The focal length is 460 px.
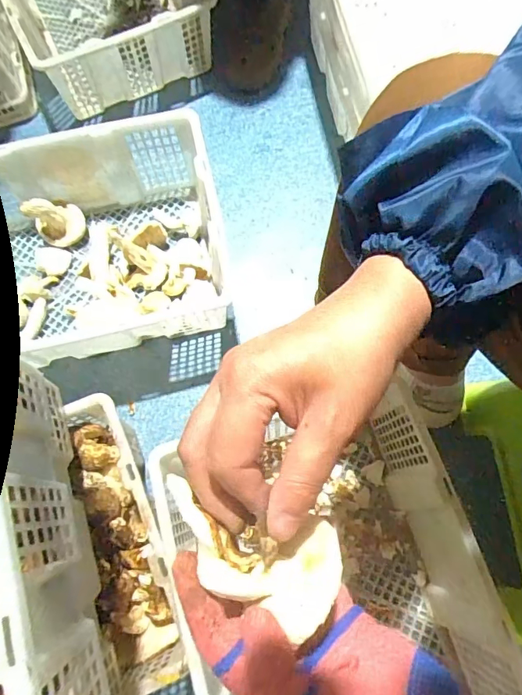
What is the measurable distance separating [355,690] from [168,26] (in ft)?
3.13

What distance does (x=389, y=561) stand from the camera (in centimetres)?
67.9

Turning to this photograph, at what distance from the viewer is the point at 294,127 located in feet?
2.93

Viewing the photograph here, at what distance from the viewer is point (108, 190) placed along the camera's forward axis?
0.83 metres

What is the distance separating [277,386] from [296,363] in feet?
0.04

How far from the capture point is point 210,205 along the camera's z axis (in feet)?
2.35

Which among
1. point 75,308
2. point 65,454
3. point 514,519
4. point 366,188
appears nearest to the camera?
point 366,188

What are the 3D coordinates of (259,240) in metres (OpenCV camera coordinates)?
(-0.004, -0.193, 0.843)

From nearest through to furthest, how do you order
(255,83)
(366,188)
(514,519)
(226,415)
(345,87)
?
(226,415), (366,188), (514,519), (345,87), (255,83)

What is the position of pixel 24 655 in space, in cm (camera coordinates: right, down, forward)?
(-12.5, 16.3, 24.6)

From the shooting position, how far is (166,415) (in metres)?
0.76

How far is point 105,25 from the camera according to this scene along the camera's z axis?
960 mm

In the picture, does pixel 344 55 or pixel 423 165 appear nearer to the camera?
pixel 423 165

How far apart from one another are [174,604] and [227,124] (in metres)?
0.82

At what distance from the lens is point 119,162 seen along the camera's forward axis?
30.97 inches

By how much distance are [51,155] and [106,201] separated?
126 mm

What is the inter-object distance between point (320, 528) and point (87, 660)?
9.59 inches

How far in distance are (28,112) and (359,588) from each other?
1.04 m

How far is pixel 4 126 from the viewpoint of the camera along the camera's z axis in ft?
3.03

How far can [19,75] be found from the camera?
91.7cm

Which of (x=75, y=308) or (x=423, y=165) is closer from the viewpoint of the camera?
(x=423, y=165)

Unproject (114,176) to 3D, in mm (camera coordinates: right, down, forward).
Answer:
(-254, -298, 807)

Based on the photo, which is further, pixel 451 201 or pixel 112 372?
pixel 112 372
